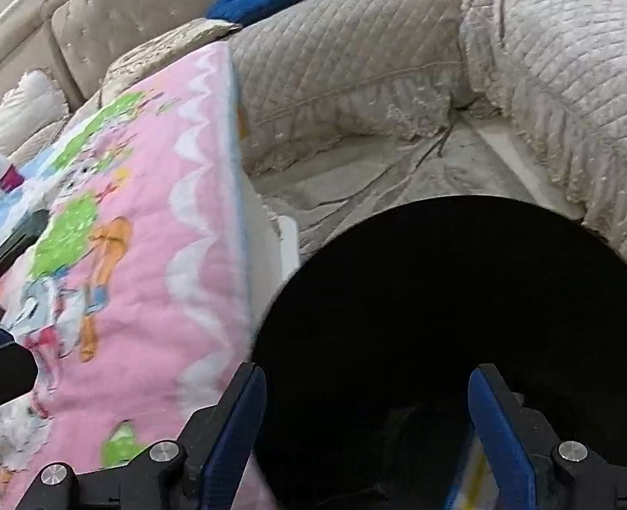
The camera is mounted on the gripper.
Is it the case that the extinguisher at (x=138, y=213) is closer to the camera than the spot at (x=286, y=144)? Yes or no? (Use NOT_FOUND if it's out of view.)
NOT_FOUND
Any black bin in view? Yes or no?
Yes.
